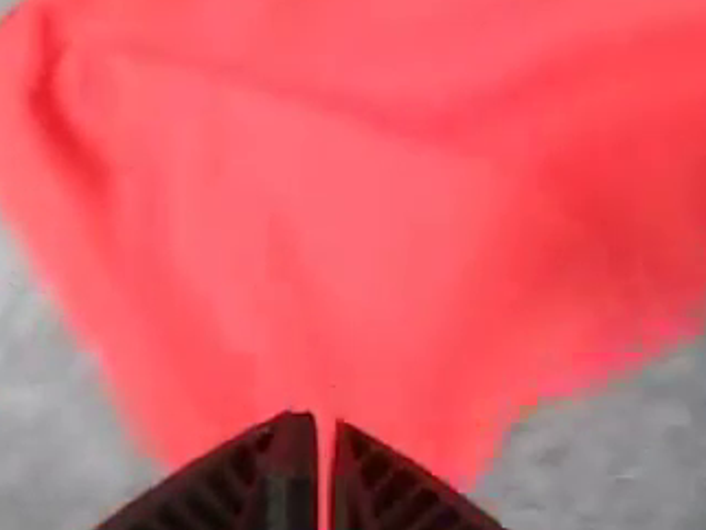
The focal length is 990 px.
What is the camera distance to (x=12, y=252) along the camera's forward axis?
21.2cm

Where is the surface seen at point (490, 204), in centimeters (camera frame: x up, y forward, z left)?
(1.3, 20.8, -2.9)

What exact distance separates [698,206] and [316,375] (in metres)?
0.09

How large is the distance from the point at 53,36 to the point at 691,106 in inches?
5.10

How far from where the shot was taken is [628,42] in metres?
0.20

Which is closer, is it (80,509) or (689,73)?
(689,73)

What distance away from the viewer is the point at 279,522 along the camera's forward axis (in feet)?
0.39

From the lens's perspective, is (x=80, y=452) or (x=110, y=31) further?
(x=80, y=452)

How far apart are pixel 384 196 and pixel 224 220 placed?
3.4 cm

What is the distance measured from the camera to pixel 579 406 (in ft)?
0.74

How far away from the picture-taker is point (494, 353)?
21.7 cm

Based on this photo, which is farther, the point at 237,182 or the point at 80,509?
the point at 80,509

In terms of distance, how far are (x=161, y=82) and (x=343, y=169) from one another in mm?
41

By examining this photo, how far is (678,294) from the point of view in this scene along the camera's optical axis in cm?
21.7

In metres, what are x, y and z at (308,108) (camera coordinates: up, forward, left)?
(0.032, 0.203, 0.009)

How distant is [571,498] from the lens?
234 mm

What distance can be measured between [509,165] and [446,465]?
72 millimetres

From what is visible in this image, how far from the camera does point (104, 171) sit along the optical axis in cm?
20.7

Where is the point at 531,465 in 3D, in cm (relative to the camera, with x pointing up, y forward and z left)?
(-4.7, 23.1, -4.2)

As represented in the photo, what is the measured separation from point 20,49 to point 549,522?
158 millimetres

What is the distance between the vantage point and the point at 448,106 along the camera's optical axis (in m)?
0.20
